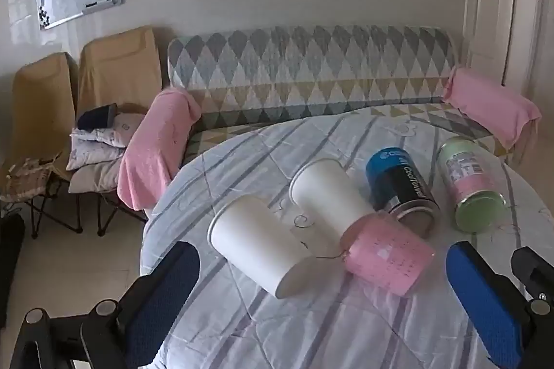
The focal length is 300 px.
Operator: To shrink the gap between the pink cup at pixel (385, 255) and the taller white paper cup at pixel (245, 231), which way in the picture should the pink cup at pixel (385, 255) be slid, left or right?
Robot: left
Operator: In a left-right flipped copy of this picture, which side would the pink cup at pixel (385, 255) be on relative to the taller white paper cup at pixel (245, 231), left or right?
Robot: left
